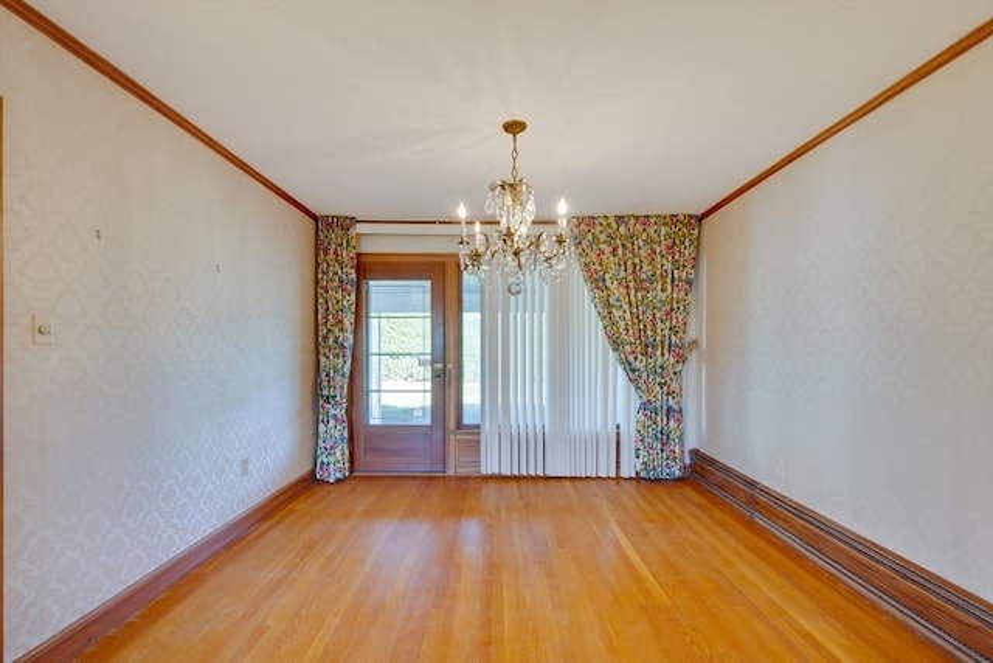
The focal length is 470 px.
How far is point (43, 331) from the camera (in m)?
1.788
